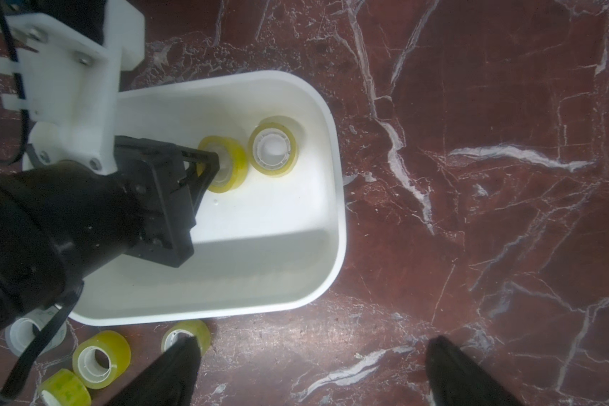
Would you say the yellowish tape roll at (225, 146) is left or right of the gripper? left
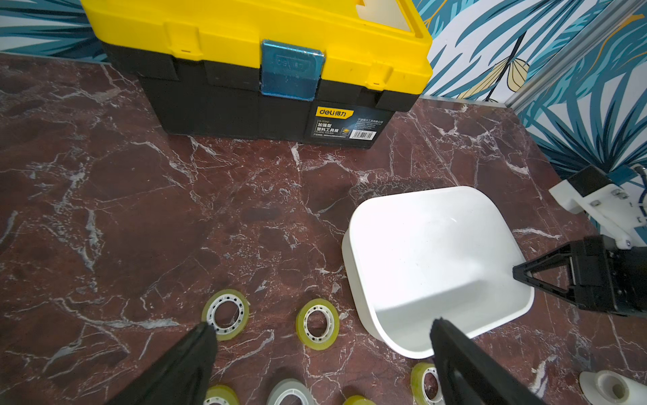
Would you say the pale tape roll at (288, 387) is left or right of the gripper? left
